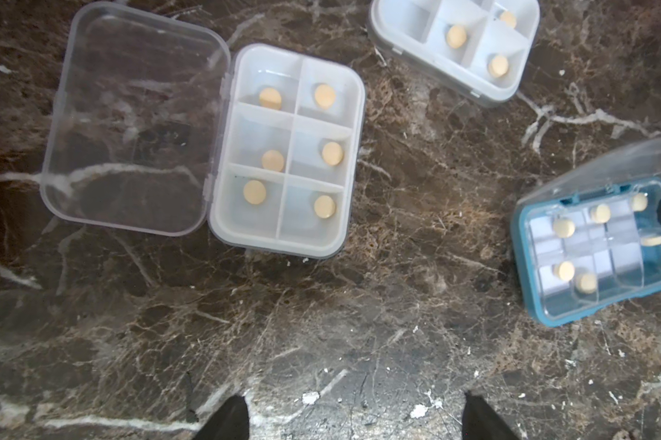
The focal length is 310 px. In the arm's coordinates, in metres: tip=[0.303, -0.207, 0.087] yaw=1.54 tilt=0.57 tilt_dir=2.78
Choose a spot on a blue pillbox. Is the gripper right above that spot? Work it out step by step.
Blue pillbox: at (596, 268)
Spot straight below the gripper: (324, 347)
Error right in the picture ≈ 0.161 m
Error up in the picture ≈ 0.039 m
Picture right, in the arm's axes = (cos(yaw), sin(yaw)) = (cos(1.54), sin(1.54)) = (0.031, 1.000)
Picture up, in the arm's axes = (-sin(yaw), cos(yaw)) = (-1.000, 0.031)
Move = error right × picture right + error up × picture up = 0.161 × (0.031, 1.000) + 0.039 × (-1.000, 0.031) = (-0.034, 0.162) m
New position = tip + move = (0.303, -0.207) + (-0.034, 0.162) = (0.269, -0.045) m
Length of the move = √((-0.034)² + 0.162²) = 0.166 m
Lined up (within 0.02 m)? 0.166 ≥ 0.02, so no
